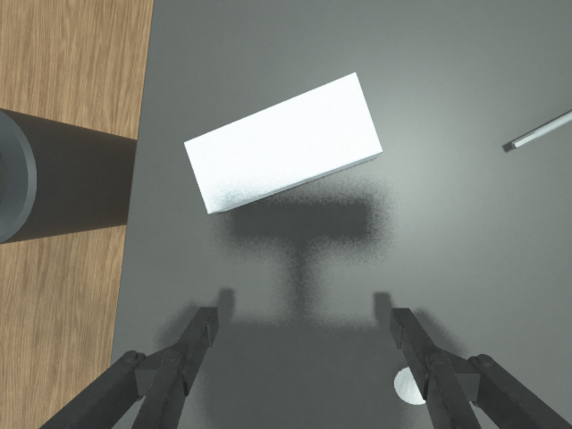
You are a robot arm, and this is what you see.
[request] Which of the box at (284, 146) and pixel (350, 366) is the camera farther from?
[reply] Pixel (350, 366).
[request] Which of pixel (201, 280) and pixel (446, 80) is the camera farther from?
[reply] Pixel (201, 280).
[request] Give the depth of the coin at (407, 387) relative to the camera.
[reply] 7.6 inches.
